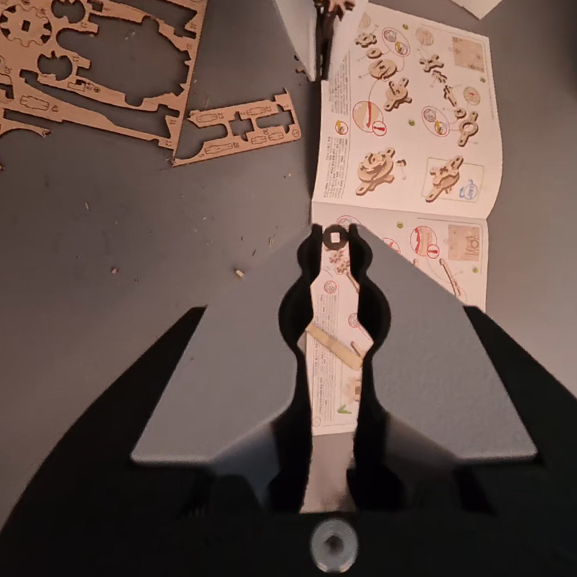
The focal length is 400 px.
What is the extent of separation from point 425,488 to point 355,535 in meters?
0.013

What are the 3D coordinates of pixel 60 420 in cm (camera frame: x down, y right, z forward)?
(7.0, -11.9, 24.3)

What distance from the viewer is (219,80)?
254 mm

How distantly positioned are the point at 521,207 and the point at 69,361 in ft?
1.084

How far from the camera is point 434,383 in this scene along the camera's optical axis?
2.93 inches

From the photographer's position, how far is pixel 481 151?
27.2 centimetres

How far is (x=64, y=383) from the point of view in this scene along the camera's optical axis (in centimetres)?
24.3

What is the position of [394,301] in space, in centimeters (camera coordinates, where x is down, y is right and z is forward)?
(0.3, 2.7, 9.4)

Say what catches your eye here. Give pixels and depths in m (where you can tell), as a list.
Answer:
- small dark washer (335, 238)
- offcut (240, 126): 0.257 m

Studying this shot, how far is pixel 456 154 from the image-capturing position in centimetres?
26.9

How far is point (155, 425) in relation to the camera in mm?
74

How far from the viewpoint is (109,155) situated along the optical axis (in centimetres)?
24.3

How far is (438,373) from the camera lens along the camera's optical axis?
76 mm
